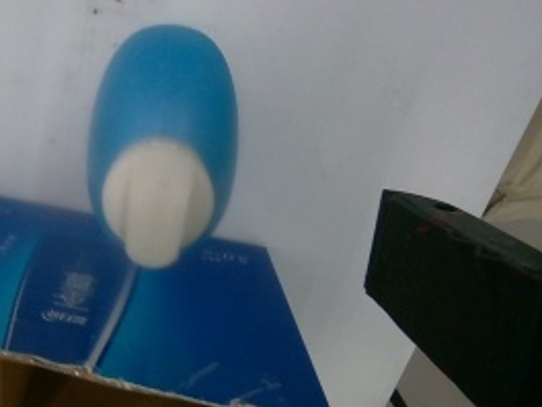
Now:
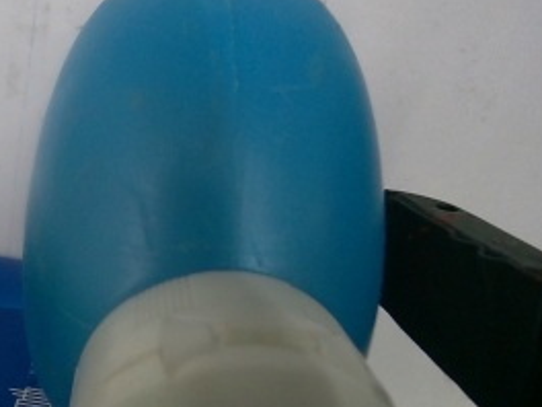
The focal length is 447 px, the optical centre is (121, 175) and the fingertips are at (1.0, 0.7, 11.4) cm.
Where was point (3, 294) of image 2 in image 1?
[56, 229]
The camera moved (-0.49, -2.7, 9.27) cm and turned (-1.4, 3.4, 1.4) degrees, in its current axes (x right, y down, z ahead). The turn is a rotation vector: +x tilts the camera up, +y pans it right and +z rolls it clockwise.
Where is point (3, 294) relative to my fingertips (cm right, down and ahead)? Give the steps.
In image 1: (56, 229)
Lens distortion: small
Without the rotation = (56, 229) rotated by (1.4, -3.4, -1.4) degrees = (30, 220)
Shift in y = 220 - 294 = -74 px
Pixels from centre = 220 - 175 = 45 px
Depth = (focal length · move down - pixels from centre · move ahead) / shift = (447 · (-2.7) - 45 · 9.27) / (-74) = (-1206.9 - 417.15) / (-74) = -1624.05 / (-74) = 21.9 cm
Right of the camera = (x - centre x) · depth / focal length = (3 - 121) · 21.9 / 447 = -5.8 cm
Down from the camera = (y - centre y) · depth / focal length = (294 - 175) · 21.9 / 447 = 5.8 cm
From the fingertips = (right, down, depth) - fingertips = (-5.8, 5.8, 21.9) - (1.0, 0.7, 11.4) = (-6.8, 5.1, 10.5) cm
Between the fingers? no
